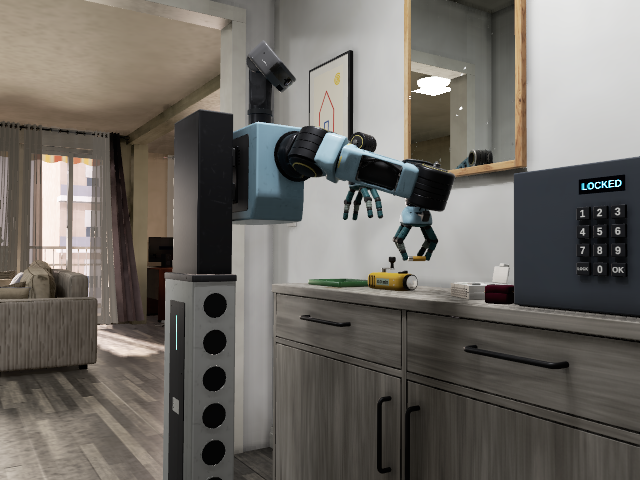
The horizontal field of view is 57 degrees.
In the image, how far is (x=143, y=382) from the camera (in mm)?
4318

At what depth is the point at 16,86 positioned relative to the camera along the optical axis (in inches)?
217.27

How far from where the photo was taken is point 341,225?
2417mm

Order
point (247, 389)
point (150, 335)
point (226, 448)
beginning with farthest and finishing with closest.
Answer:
point (150, 335) > point (247, 389) > point (226, 448)

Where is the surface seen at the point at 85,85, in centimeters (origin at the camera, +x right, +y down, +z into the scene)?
(-218.0, -143.6, 547.5)

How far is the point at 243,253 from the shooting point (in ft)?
9.29

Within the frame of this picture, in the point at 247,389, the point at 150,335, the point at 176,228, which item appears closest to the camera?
the point at 176,228

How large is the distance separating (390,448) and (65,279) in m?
4.39

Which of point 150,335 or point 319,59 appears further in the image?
point 150,335

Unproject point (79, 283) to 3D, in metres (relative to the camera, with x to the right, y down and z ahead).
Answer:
(-2.013, 0.364, 4.931)

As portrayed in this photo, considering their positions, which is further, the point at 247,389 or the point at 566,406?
the point at 247,389

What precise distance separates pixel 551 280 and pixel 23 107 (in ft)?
21.34

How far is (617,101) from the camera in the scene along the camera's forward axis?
4.647ft

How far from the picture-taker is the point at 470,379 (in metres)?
1.27

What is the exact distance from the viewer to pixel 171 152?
30.064 ft

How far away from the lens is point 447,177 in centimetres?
125.1

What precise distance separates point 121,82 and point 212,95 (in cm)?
84.8

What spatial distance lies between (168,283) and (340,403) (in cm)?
60.7

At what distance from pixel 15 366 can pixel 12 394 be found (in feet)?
2.04

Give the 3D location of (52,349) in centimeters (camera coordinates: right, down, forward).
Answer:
(-210.0, 86.0, 462.4)

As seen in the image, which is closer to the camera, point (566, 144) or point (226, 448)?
point (226, 448)

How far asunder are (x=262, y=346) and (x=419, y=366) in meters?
1.59

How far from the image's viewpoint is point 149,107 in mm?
6302
